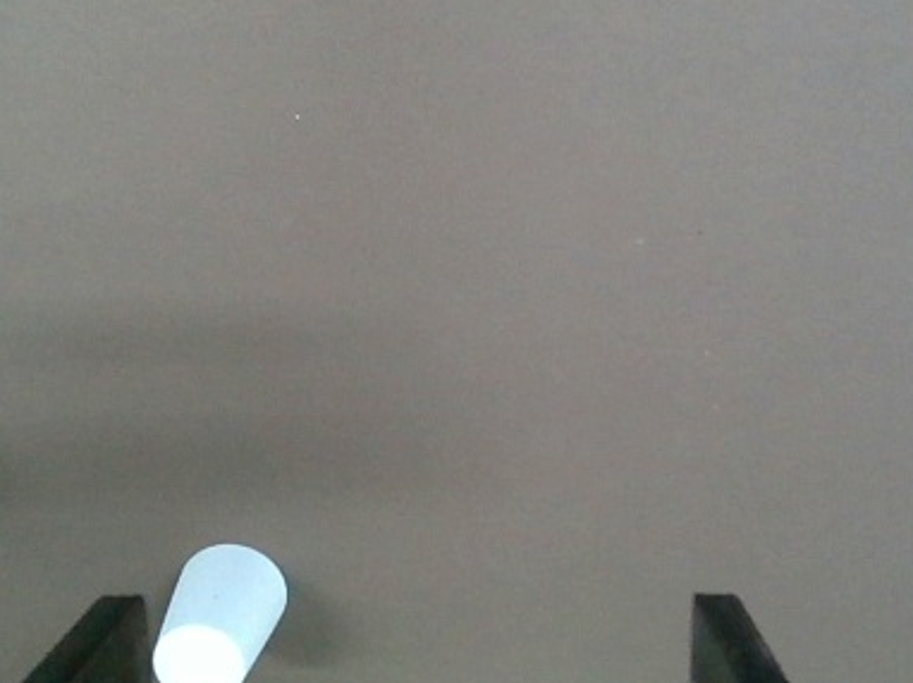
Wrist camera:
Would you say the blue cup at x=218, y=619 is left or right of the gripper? left
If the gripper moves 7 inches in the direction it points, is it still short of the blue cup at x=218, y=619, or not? Yes.
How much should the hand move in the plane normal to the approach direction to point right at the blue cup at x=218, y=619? Left 5.3 inches; down 7.1 inches.
